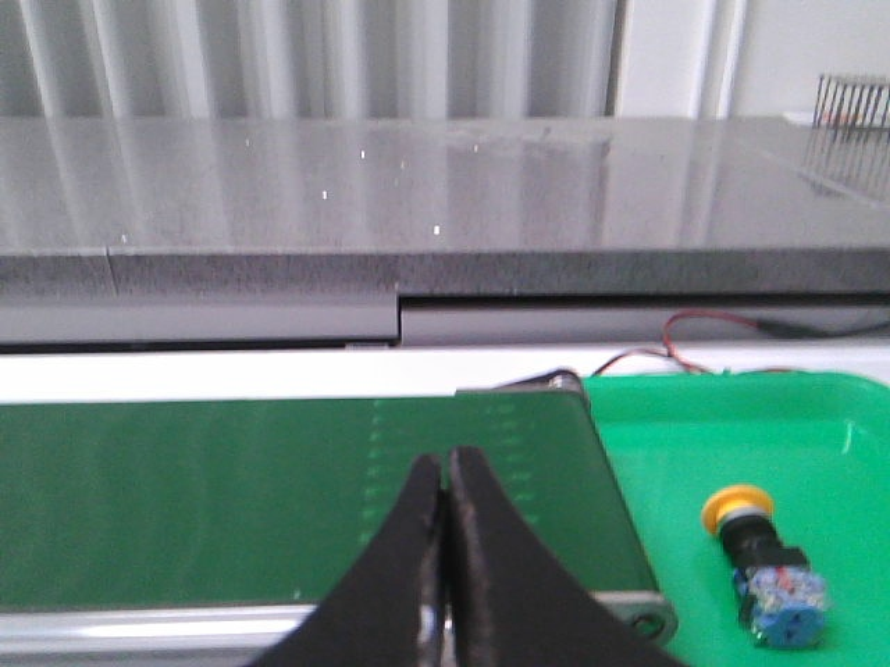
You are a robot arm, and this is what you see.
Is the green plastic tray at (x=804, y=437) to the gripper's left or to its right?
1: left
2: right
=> 2: right
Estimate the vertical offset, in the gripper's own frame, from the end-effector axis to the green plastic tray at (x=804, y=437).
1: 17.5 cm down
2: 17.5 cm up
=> 1: 17.5 cm down
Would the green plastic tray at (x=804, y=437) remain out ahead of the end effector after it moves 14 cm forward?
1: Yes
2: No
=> 1: Yes
